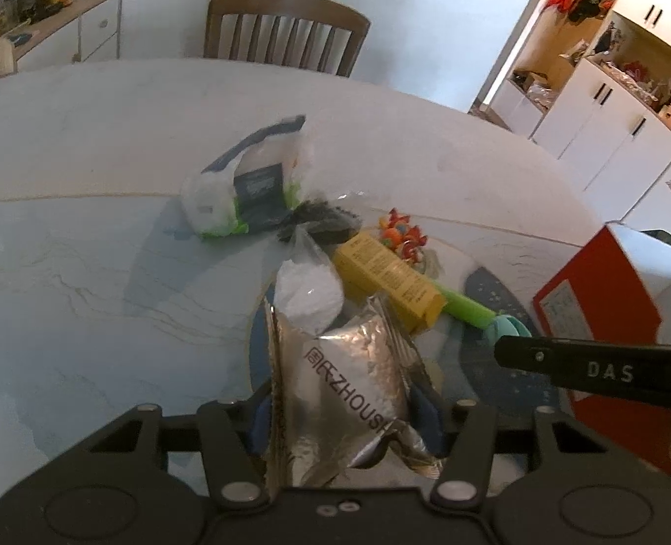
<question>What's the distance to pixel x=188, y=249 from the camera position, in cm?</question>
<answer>Maybe 24.4 cm.</answer>
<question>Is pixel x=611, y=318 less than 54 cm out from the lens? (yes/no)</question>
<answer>yes</answer>
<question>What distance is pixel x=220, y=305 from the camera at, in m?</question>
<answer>0.224 m.</answer>
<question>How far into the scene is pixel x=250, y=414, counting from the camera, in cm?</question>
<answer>It's roughly 10.0 cm from the lens.</answer>
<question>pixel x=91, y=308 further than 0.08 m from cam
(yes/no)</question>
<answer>yes</answer>
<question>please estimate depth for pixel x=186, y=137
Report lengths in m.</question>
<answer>It's roughly 0.321 m from the lens.</answer>
